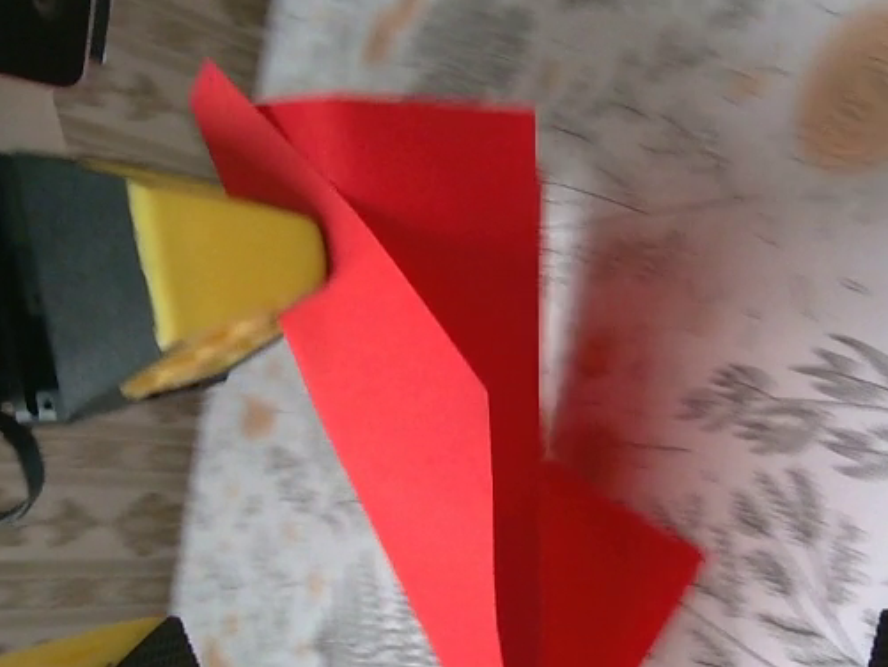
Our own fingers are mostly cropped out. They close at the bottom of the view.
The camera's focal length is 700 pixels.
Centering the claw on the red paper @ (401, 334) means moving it 2.9 cm left and 1.6 cm up.
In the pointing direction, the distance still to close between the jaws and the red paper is 7.6 cm.
